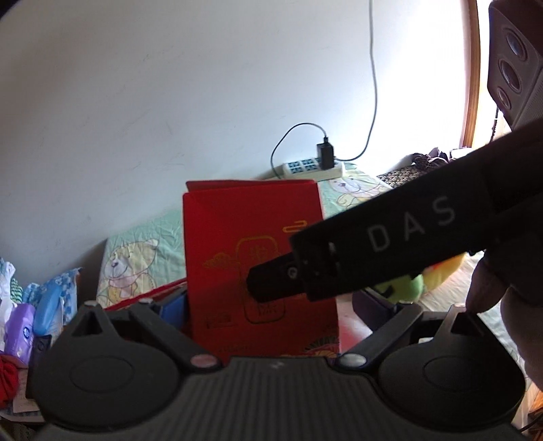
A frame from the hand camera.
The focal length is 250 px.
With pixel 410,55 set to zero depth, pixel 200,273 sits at -51.4 cm.
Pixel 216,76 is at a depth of 49.3 cm.
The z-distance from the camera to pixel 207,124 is 55.0 cm.
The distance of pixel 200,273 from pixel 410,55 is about 92.8 cm.
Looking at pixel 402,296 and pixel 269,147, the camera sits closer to pixel 402,296.
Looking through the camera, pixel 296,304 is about 11.7 cm away.
